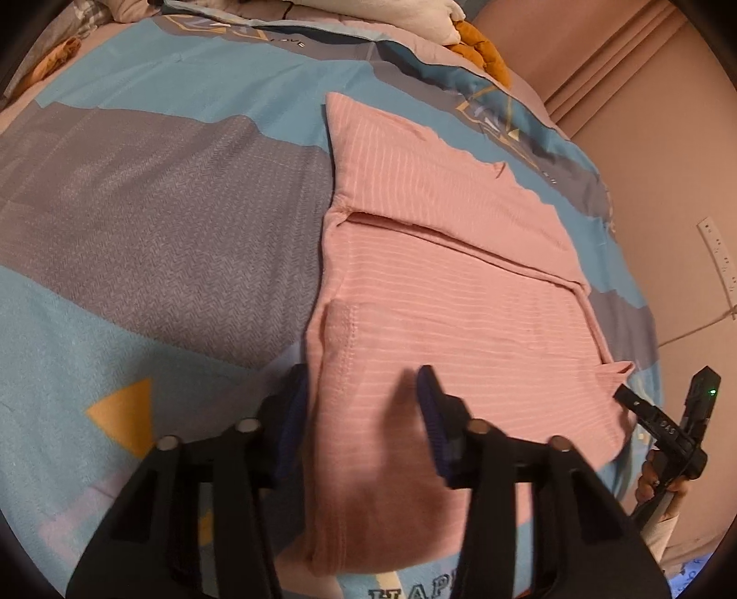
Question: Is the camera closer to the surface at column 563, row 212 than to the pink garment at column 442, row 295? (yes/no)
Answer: No.

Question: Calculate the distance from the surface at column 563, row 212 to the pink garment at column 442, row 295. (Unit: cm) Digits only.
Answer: 42.5

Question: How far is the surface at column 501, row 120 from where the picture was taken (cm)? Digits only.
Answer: 46.9

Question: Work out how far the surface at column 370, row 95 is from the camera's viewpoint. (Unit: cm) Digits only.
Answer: 27.1

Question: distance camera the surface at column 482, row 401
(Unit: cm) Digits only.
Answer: 14.1

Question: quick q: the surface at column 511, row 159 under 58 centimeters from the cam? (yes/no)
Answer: Yes.

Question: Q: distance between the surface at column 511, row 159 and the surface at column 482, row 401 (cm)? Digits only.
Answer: 43.4

